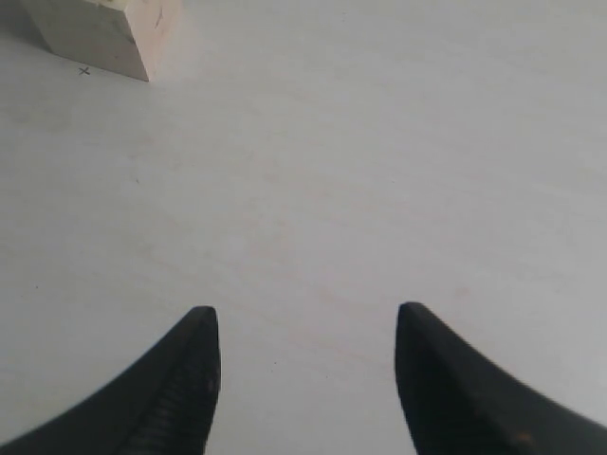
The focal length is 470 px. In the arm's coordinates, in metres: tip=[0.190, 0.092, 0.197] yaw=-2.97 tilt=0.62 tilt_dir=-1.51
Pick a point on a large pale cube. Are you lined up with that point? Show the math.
Large pale cube: pixel (115, 35)
Spot straight below the gripper: (271, 336)
Offset right in the picture: about -0.118 m
Offset up in the picture: about 0.202 m
Picture right, in the arm's axes = (cos(yaw), sin(yaw)) = (cos(-2.97), sin(-2.97)) = (-0.985, -0.171)
Picture up, in the arm's axes = (-sin(yaw), cos(yaw)) = (0.171, -0.985)
Move = offset right * picture right + offset up * picture up = -0.118 * (-0.985, -0.171) + 0.202 * (0.171, -0.985) = (0.151, -0.179) m
Goal = tip + move = (0.190, 0.092) + (0.151, -0.179) = (0.341, -0.087) m
Distance to move = sqrt(0.151^2 + (-0.179)^2) = 0.234 m
Lined up (within 0.02 m)? 0.234 >= 0.02, so no
